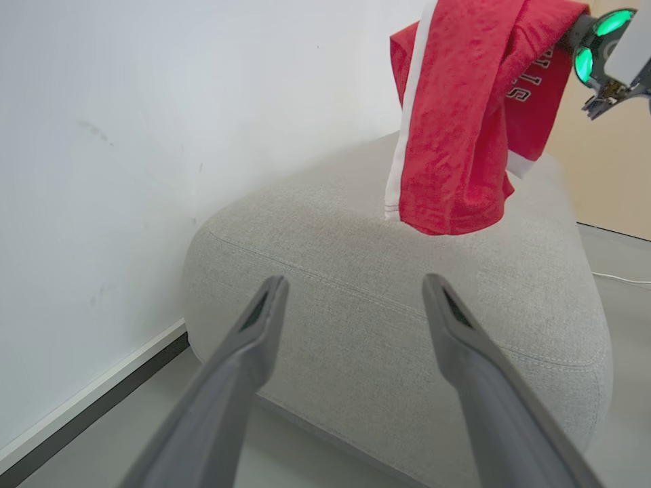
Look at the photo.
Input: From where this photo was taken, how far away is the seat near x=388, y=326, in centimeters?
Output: Estimated at 34.8 cm.
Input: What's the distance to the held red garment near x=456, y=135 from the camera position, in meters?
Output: It's roughly 0.243 m from the lens.
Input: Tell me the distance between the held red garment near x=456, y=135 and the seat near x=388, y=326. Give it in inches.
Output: 7.9 in or so.
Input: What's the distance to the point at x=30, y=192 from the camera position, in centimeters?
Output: About 38.8 cm from the camera.
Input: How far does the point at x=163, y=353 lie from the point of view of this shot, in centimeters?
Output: Roughly 63.0 cm.
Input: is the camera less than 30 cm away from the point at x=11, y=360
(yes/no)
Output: no
